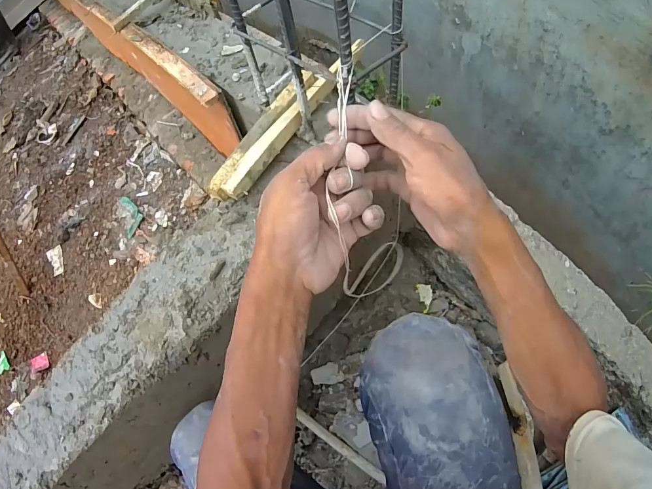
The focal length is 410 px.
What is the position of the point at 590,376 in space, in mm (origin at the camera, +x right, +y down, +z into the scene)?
(248, 119, 302)

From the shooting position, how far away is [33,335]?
832 millimetres

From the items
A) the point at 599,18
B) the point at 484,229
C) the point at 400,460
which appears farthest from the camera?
the point at 599,18

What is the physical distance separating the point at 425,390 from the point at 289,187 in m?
0.218

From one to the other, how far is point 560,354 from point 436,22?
1.164 metres

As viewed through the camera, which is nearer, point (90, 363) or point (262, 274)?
point (262, 274)

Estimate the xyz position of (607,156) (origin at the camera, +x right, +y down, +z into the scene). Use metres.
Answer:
(0.815, -0.259, 0.937)

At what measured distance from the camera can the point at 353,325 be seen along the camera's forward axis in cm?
86.8

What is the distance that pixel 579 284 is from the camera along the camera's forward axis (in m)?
0.580

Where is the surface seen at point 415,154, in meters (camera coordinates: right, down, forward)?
(0.069, -0.070, 0.303)

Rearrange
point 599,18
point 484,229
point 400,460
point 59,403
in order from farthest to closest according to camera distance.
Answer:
point 599,18
point 59,403
point 400,460
point 484,229

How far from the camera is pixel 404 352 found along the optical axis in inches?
14.39

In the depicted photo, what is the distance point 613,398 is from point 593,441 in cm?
46.2

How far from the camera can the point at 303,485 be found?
18.60 inches

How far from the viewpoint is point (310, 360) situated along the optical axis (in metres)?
0.871

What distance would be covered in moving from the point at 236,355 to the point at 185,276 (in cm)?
22.9

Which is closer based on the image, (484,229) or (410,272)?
(484,229)

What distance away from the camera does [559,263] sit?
1.962 ft

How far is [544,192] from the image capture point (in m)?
1.296

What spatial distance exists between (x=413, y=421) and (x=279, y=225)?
22.4 cm

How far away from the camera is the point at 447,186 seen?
29.5 centimetres

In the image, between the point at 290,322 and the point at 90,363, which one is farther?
the point at 90,363

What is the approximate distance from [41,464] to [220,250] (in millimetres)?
424
